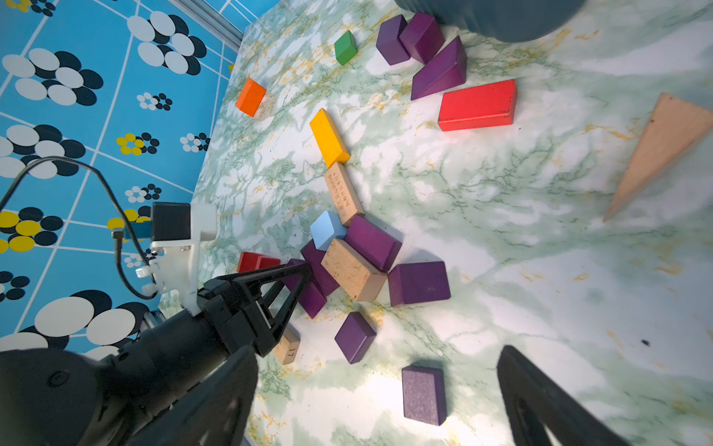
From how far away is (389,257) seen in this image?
0.752 ft

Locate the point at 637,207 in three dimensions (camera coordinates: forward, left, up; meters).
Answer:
(0.150, -0.161, 0.006)

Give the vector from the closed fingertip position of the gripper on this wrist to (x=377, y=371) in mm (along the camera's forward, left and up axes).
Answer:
(126, -5, -76)

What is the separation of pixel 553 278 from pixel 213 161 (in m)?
0.638

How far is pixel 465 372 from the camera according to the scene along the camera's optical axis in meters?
0.182

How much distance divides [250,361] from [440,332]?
15.5cm

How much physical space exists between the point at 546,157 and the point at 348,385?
0.245 m

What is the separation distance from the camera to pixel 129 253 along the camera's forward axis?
0.558 metres

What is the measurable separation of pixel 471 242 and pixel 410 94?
0.540 ft

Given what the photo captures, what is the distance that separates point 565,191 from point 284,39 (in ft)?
1.756

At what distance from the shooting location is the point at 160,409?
0.189 m

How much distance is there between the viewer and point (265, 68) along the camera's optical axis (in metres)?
0.509

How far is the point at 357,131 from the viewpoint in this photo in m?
0.307

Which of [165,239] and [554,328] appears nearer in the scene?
[554,328]

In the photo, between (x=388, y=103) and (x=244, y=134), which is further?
(x=244, y=134)

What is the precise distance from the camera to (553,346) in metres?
0.157

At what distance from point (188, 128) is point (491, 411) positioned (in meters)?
0.794

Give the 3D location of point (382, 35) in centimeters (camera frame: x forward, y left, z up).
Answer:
(27.7, -1.3, 19.0)

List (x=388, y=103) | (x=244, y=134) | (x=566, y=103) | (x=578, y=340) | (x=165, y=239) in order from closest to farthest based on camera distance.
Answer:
(x=578, y=340) → (x=566, y=103) → (x=165, y=239) → (x=388, y=103) → (x=244, y=134)

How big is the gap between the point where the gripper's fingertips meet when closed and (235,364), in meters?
0.047

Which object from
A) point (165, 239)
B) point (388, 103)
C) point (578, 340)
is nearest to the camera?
point (578, 340)

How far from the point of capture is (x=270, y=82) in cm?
47.8

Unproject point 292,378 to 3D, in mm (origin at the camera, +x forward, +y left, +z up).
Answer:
(274, 86, -165)

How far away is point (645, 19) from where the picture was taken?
0.554ft

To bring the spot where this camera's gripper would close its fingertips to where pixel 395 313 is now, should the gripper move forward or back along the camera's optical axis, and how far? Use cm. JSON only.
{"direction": "forward", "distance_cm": 12.9}

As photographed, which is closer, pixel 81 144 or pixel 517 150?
pixel 517 150

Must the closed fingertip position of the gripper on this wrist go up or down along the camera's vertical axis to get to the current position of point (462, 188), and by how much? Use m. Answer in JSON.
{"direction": "up", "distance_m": 0.075}
